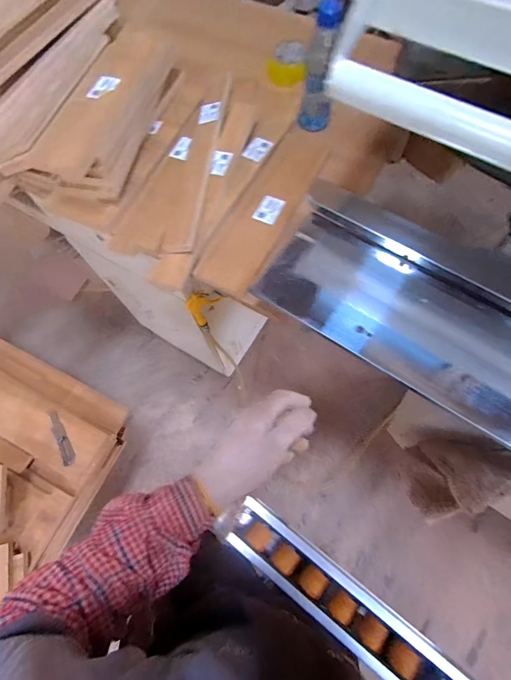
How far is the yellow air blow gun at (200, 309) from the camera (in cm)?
84.9
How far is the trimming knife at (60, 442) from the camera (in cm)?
92.7
